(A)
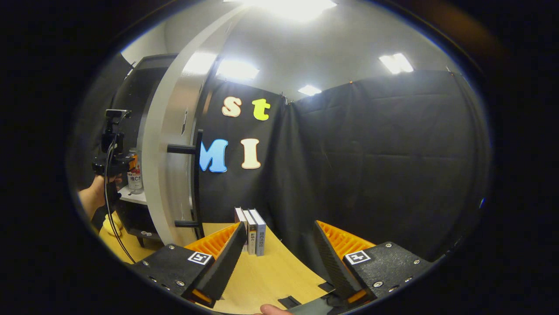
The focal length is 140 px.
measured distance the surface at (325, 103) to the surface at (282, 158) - 24.5 in
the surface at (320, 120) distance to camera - 39.1 in
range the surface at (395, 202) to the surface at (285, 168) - 33.2 in
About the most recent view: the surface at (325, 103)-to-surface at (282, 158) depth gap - 7.4 in
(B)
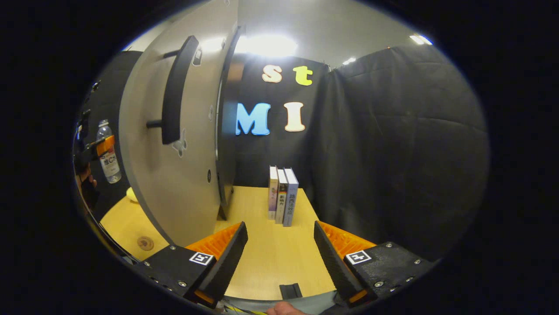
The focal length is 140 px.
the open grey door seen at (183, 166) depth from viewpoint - 7.6 in
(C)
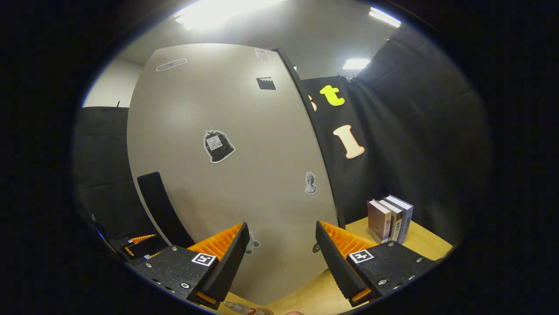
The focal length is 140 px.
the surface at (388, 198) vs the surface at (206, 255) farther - the surface at (388, 198)
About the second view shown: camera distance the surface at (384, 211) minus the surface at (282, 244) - 6.3 in
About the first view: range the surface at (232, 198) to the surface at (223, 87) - 44.5 in
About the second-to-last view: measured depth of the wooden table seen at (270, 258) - 14.5 in
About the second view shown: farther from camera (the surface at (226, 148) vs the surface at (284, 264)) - the surface at (226, 148)
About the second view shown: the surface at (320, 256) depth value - 15.0 in
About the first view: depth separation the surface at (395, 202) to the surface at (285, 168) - 25.5 in
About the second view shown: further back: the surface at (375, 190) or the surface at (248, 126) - the surface at (248, 126)
